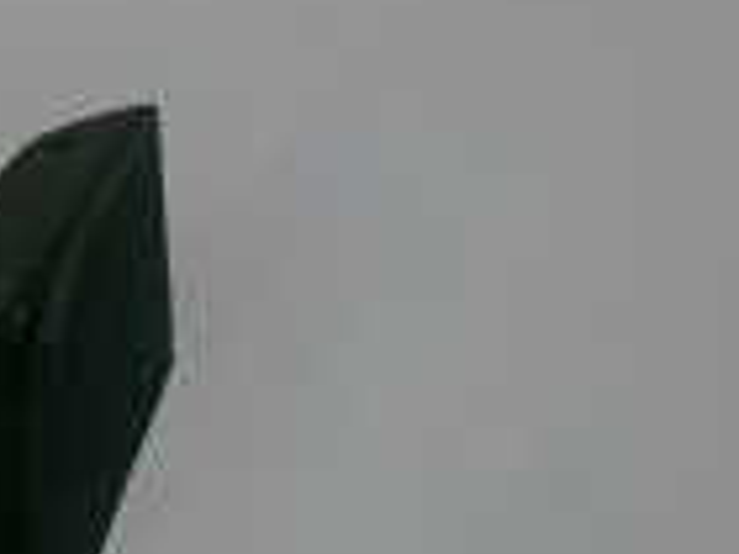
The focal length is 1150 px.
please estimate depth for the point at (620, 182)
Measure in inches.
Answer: 11.4 inches
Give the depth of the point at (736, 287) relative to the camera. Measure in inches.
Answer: 10.9 inches
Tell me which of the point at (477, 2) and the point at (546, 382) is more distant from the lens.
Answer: the point at (477, 2)
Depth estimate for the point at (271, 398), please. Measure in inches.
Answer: 9.6 inches
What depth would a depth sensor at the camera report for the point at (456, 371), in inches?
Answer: 10.0 inches
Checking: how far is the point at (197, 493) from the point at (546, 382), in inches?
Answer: 3.1 inches
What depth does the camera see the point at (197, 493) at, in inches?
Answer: 9.1 inches
